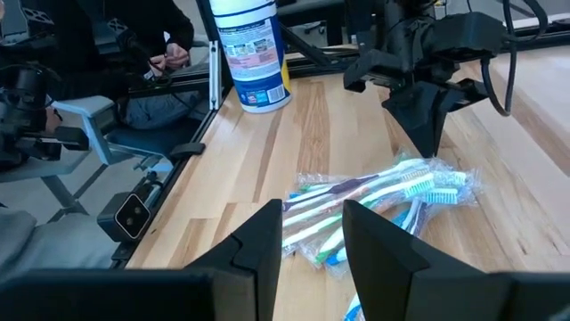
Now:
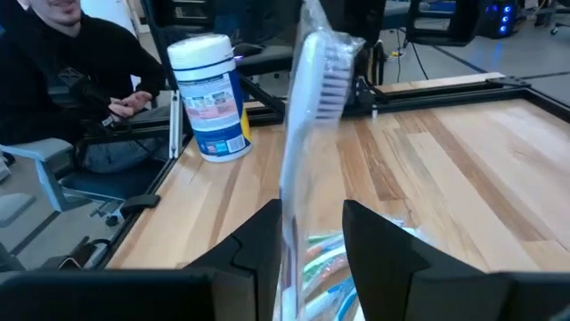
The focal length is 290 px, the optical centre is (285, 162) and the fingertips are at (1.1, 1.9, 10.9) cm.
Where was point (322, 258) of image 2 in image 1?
[372, 196]
